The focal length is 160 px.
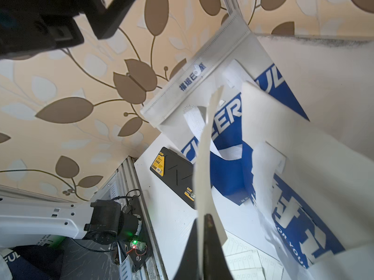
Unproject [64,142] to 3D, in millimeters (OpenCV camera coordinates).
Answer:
(-445, 8, 615)

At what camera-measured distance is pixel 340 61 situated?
0.340 meters

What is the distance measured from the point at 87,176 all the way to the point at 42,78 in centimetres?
39.2

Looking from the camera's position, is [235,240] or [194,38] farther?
[194,38]

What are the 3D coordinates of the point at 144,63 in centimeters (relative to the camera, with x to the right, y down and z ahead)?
(-15.8, -26.8, 59.9)

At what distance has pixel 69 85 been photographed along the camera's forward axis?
0.536 meters

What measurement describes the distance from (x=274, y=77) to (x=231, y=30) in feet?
0.280

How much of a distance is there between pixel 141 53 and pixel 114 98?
0.604ft

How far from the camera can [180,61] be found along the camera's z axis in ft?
2.135

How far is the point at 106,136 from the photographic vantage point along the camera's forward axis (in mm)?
668

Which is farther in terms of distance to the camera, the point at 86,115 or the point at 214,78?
the point at 86,115

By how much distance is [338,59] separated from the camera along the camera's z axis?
13.59 inches

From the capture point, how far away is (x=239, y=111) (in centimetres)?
24.3

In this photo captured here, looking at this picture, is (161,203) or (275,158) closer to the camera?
(275,158)

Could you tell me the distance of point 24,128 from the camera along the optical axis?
545 millimetres

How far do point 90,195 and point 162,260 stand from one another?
53.4 centimetres

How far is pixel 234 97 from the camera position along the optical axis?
235 millimetres
